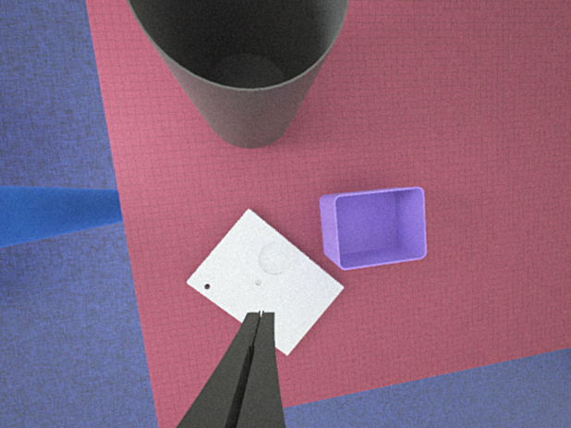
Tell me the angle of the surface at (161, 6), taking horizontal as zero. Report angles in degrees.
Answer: 90 degrees
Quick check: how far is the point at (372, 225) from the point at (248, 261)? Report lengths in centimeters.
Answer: 20.4 centimetres
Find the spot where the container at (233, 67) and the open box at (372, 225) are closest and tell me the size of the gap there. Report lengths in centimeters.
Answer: 10.6 centimetres
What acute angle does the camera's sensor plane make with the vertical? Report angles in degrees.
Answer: 82 degrees
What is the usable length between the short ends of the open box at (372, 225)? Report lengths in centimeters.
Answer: 12.2 centimetres
